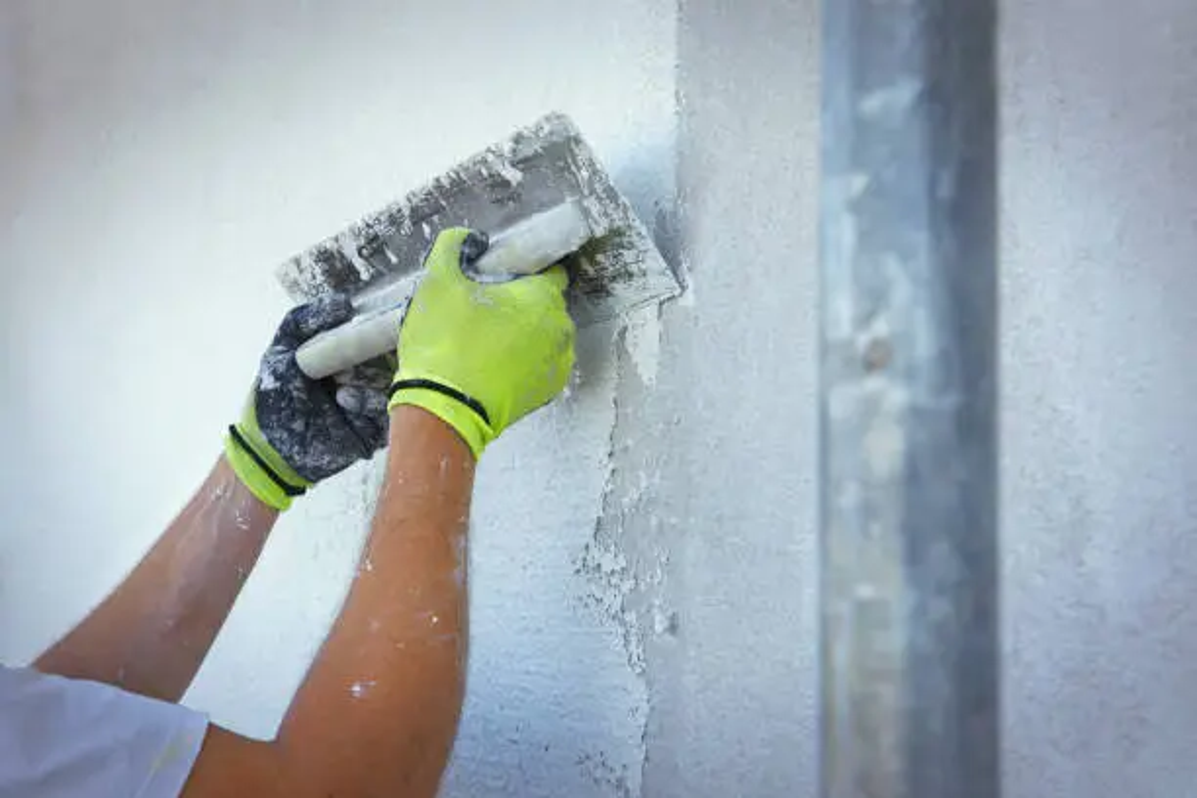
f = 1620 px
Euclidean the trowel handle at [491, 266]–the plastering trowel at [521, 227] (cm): 3.7
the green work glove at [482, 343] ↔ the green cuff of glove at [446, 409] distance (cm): 5.2
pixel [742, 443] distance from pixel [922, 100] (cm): 41.0
